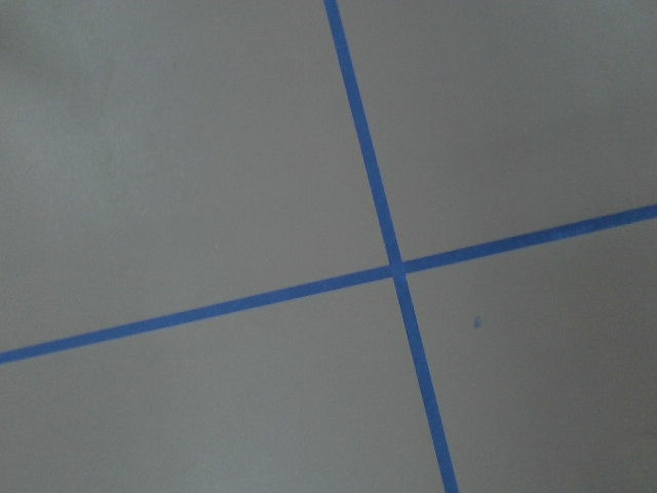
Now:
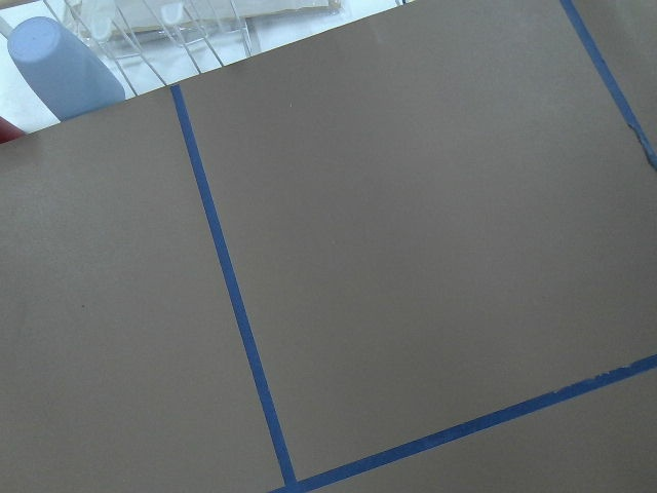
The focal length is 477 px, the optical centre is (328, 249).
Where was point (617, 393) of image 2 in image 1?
out of view
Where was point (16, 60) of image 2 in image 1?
out of view
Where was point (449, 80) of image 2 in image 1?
out of view
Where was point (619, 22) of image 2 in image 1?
out of view
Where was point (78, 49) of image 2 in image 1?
out of view
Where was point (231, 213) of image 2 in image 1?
out of view
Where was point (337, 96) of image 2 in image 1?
out of view
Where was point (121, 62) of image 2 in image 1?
out of view
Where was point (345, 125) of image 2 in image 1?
out of view
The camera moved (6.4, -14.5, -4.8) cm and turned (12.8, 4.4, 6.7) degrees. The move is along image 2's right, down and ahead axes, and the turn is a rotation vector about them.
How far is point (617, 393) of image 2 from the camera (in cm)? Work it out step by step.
Match in image 1: out of view, so can't triangulate
Depth ~ 39.8 cm
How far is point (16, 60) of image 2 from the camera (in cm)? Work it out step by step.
Match in image 1: out of view, so can't triangulate
Depth ~ 43.8 cm
